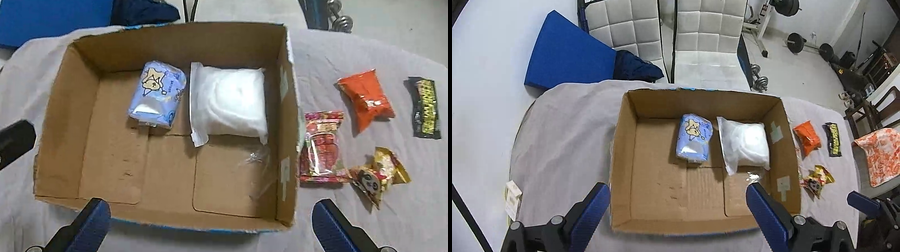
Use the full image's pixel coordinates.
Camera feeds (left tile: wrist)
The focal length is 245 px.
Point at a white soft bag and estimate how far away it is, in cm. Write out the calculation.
Position in the image: (230, 103)
Edges: (189, 105), (264, 102)
Apparent size = √((264 - 189)² + (105 - 102)²) = 75 px
Actual size ≈ 10.2 cm
Depth = focal length · actual size / apparent size = 245 · 10.2 / 75 = 33.3 cm
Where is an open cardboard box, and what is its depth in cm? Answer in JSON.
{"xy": [285, 99], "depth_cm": 30.4}
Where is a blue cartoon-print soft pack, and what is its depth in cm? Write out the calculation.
Position in the image: (156, 93)
Edges: (136, 89), (179, 103)
Apparent size = √((179 - 136)² + (103 - 89)²) = 45 px
Actual size ≈ 6.9 cm
Depth = focal length · actual size / apparent size = 245 · 6.9 / 45 = 37.6 cm
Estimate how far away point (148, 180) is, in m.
0.356
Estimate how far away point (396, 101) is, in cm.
34.4
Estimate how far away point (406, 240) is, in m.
0.271
